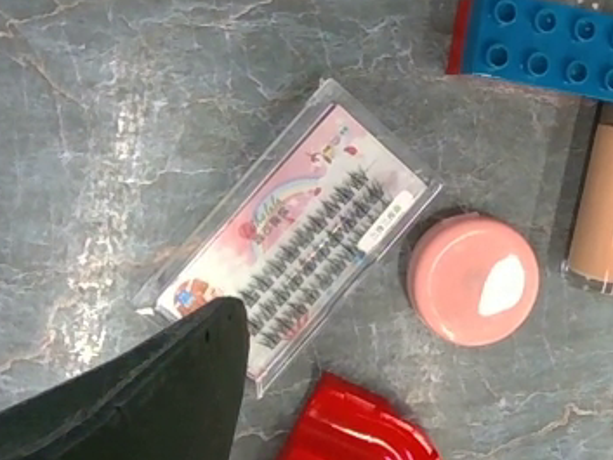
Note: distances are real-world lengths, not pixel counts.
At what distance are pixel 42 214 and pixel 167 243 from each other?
0.046 metres

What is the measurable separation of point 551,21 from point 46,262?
0.695 ft

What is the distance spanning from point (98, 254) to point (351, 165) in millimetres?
104

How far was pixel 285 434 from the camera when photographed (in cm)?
32.9

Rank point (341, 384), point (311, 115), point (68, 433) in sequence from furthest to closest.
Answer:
point (341, 384) → point (311, 115) → point (68, 433)

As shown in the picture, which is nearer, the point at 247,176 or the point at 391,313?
the point at 247,176

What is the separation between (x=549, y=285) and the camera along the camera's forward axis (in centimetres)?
32.5

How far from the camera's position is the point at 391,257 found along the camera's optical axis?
31.7 centimetres

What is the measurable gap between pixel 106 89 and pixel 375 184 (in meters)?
0.109

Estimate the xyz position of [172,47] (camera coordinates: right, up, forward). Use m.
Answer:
(-0.049, 0.069, 0.296)

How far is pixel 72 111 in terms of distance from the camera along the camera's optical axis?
29.9cm

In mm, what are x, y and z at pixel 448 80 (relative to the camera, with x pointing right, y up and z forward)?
(59, 62, 305)

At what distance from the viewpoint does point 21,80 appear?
296 mm

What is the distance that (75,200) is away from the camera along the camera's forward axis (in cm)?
30.5

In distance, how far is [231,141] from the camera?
0.305 m

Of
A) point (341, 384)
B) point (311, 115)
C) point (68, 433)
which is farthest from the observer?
point (341, 384)

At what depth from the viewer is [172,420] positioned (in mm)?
110

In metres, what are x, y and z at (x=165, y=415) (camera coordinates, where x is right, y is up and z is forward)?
(-0.019, -0.025, 0.108)

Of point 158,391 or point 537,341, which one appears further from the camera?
point 537,341

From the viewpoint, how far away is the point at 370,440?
1.037ft

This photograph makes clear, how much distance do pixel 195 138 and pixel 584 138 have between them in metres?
0.163

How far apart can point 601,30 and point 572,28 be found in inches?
0.48

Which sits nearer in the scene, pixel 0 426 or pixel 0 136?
pixel 0 426
